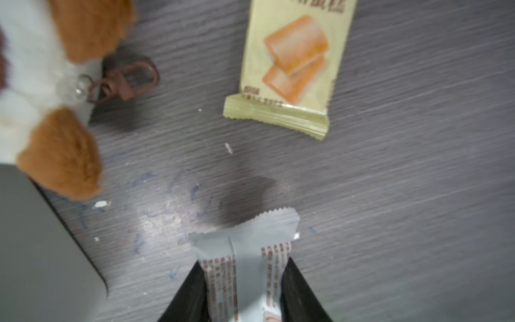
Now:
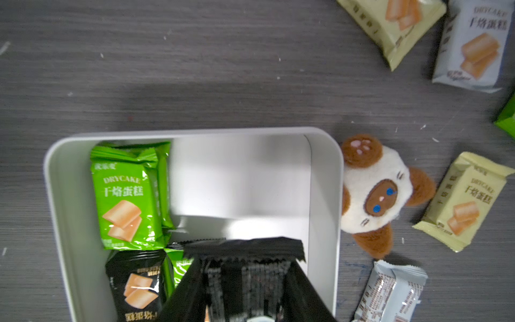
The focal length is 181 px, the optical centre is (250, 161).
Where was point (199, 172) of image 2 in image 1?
out of view
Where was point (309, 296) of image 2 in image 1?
on the gripper
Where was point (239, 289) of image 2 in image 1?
moved
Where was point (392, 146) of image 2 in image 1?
out of view
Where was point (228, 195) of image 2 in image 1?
out of view
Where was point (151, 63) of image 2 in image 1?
out of view
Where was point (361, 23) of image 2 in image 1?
out of view
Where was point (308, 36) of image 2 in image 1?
out of view
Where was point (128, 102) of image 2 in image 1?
out of view
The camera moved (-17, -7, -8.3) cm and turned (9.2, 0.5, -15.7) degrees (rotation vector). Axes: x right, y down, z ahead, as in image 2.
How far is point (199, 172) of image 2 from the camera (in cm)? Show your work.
In image 1: out of view, so can't triangulate
Estimated depth: about 16.3 cm
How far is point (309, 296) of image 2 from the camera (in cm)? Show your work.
In image 1: it moves with the camera, so can't triangulate
Estimated depth: about 6.0 cm
